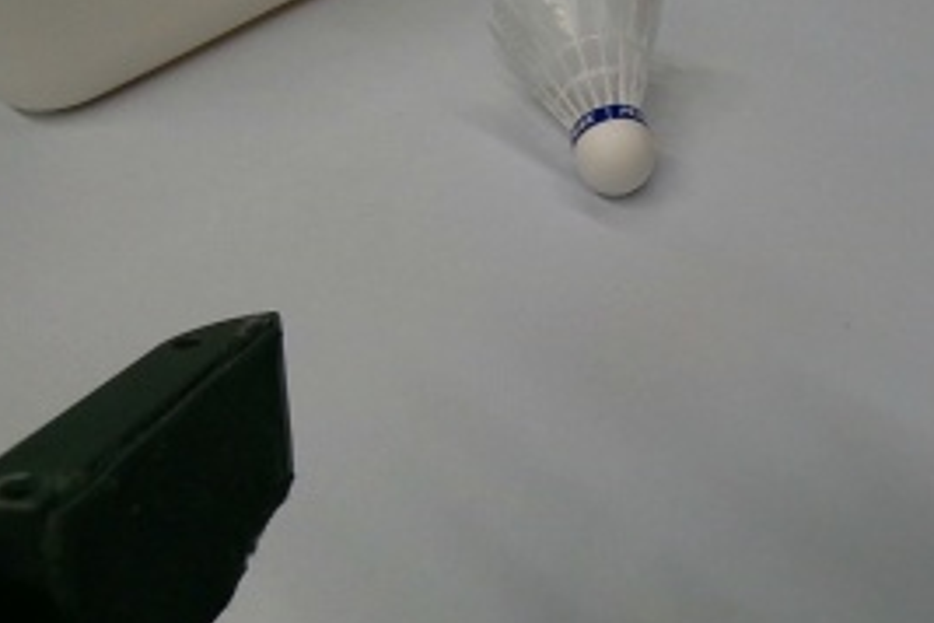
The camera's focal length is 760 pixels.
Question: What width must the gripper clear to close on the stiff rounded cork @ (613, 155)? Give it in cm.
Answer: 2.5 centimeters

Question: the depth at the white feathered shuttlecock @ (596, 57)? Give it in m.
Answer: 0.245 meters

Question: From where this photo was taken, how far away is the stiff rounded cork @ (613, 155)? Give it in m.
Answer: 0.235 meters

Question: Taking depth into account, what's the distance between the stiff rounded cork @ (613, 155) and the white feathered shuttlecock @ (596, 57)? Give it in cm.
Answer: 3.5 centimeters

